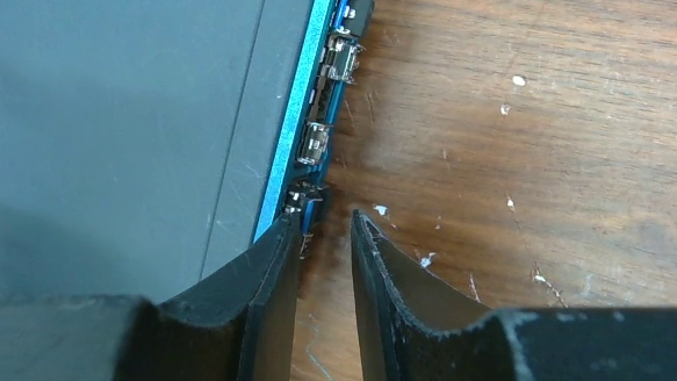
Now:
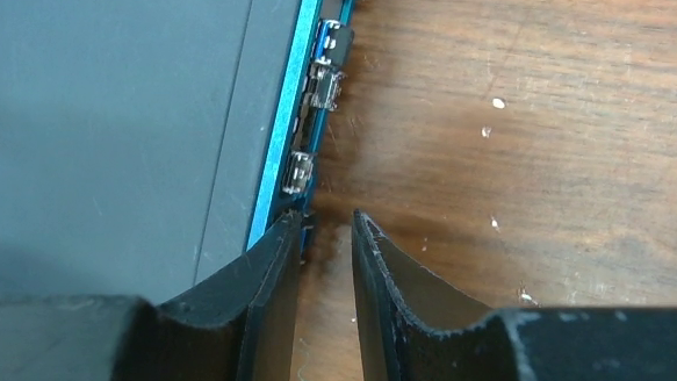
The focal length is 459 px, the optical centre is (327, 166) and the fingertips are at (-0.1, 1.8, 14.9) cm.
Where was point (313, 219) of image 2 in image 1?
[326, 193]
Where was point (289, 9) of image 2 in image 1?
out of view
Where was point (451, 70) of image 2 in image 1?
[471, 46]
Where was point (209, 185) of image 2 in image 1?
[224, 153]
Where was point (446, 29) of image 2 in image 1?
[468, 4]
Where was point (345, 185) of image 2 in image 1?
[360, 160]
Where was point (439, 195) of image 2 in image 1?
[454, 173]
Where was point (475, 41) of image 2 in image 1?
[497, 16]
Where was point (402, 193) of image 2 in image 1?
[417, 170]
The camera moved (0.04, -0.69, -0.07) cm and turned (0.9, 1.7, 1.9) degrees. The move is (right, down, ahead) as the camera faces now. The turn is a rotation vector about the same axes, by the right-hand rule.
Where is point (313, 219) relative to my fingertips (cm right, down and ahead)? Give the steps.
Same point in image 1: (326, 193)
Lens distortion: small, but the shift is too small to rely on once the turn is undone
Depth: about 17.1 cm
Right of the camera = (x - centre x) * depth / focal length = (313 - 327) * 17.1 / 459 = -0.5 cm
Down from the camera = (y - centre y) * depth / focal length = (219 - 166) * 17.1 / 459 = 2.0 cm
Offset = (right, down, depth) - fingertips = (-0.5, 2.0, 17.1) - (-0.1, 1.8, 14.9) = (-0.4, 0.2, 2.2) cm
Between the fingers? maybe
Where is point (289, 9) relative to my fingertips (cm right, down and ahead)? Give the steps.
Same point in image 1: out of view, so can't triangulate
Depth: about 13.3 cm
Right of the camera = (x - centre x) * depth / focal length = (289 - 327) * 13.3 / 459 = -1.1 cm
Down from the camera = (y - centre y) * depth / focal length = (9 - 166) * 13.3 / 459 = -4.5 cm
Offset = (right, down, depth) - fingertips = (-1.1, -4.5, 13.3) - (-0.1, 1.8, 14.9) = (-1.0, -6.3, -1.6) cm
Between the fingers? no
